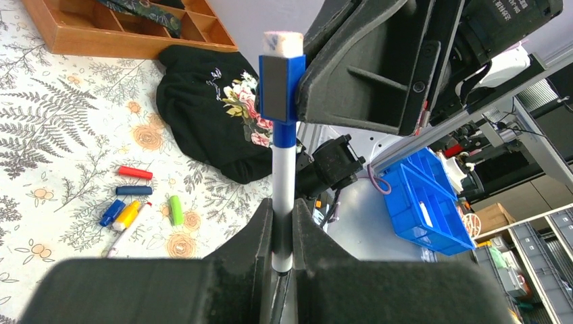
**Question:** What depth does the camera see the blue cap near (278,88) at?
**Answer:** About 101 millimetres.

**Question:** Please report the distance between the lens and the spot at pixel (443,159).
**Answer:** About 1386 millimetres.

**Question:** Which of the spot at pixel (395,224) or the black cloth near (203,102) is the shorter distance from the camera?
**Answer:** The black cloth near (203,102).

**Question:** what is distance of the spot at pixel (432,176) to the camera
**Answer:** About 1110 millimetres.

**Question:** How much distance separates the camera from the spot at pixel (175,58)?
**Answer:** About 508 millimetres.

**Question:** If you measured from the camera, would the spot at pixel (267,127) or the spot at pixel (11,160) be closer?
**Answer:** The spot at pixel (11,160).

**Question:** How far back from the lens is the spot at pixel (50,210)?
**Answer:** About 305 millimetres.

